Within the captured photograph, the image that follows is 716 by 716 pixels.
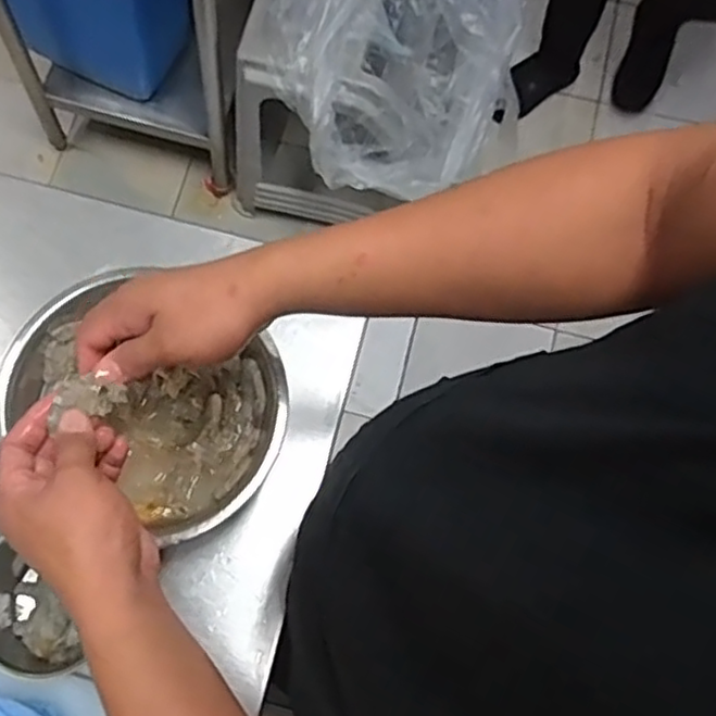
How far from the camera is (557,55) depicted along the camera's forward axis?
1.776m

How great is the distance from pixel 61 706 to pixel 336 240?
0.441m

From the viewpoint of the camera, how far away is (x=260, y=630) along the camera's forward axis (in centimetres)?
62.2

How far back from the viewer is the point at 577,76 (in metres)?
1.837

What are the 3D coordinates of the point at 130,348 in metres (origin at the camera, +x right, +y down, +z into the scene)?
(-0.151, -0.006, 0.475)

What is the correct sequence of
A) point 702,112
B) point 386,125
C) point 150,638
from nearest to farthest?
1. point 150,638
2. point 386,125
3. point 702,112

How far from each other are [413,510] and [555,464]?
75 millimetres

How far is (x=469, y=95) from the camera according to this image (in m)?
1.422

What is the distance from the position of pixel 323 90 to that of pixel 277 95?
8.3cm

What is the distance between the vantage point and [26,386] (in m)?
0.611

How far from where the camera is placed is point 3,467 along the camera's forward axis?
1.458 feet

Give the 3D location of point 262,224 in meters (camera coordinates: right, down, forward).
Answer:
(-0.225, -0.302, 1.690)

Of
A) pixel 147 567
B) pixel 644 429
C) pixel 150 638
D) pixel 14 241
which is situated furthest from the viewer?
pixel 14 241

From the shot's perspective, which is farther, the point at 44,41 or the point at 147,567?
the point at 44,41

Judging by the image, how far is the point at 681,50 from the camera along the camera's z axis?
6.080ft

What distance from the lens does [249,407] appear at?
2.024 ft

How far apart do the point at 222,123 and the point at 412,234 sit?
116.7cm

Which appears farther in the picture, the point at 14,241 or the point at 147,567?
the point at 14,241

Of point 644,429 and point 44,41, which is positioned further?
point 44,41

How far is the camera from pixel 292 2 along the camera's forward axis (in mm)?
1311

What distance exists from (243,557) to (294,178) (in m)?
1.305

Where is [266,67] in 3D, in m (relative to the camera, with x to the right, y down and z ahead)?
(-0.165, -0.505, 1.317)

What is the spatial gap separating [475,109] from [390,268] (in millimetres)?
1045
